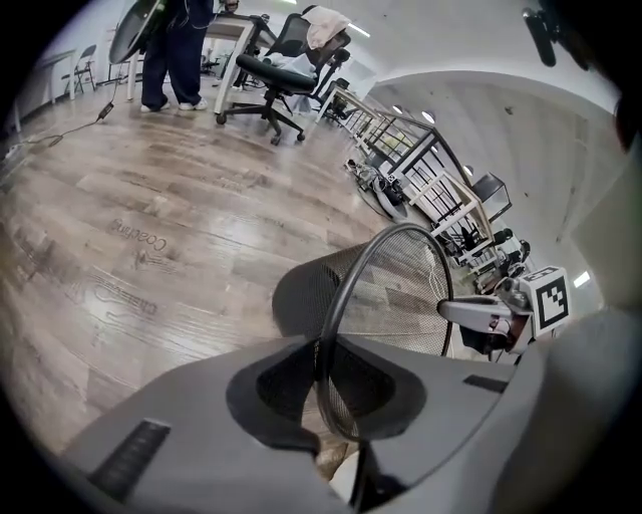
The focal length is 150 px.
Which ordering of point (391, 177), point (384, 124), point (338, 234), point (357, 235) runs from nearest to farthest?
1. point (338, 234)
2. point (357, 235)
3. point (391, 177)
4. point (384, 124)

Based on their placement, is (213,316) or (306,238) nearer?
(213,316)

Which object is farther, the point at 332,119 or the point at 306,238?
the point at 332,119

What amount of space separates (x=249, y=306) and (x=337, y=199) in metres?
0.73

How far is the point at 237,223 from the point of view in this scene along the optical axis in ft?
1.39

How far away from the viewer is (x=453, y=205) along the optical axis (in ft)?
7.41

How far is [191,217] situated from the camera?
1.147 ft

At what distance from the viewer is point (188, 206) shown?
0.36 m

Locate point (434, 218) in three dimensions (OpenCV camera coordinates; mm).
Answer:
(2158, -766, 2447)

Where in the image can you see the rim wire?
(327,341)

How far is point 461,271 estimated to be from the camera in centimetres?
203.0

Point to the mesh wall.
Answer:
(401,291)

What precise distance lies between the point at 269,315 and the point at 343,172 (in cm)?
126.1

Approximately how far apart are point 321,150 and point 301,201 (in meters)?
1.00

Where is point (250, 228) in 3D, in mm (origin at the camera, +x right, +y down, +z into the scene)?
(-222, -93, 440)

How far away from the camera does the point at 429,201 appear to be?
2.36 m

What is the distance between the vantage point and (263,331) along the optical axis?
0.32 metres

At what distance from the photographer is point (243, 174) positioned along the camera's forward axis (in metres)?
0.55

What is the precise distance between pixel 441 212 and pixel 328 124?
3.11m
